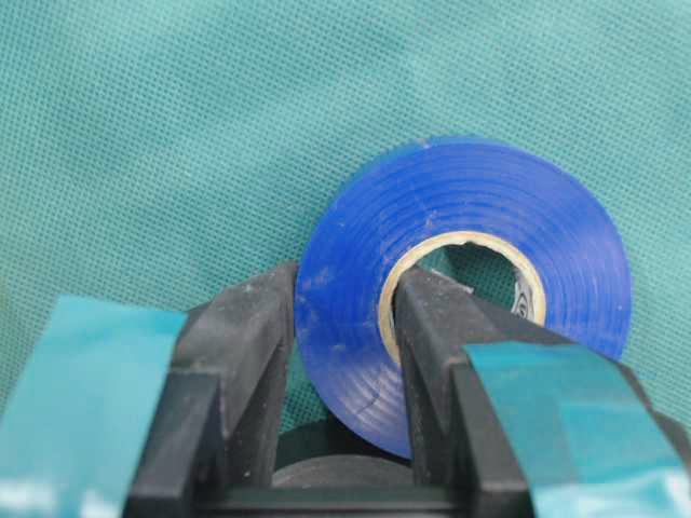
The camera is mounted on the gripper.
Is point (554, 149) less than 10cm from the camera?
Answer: No.
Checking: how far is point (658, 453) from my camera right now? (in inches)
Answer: From the viewpoint of this photo, point (658, 453) is 2.9in away.
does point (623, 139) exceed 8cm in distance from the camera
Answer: Yes.
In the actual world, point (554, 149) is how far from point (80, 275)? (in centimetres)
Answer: Straight-line distance, point (554, 149) to point (80, 275): 12.3cm.
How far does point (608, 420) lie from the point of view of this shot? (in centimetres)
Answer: Point (608, 420) has a depth from the camera of 7.8cm.
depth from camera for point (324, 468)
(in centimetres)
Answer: The camera is separated from point (324, 468) by 16.9cm.
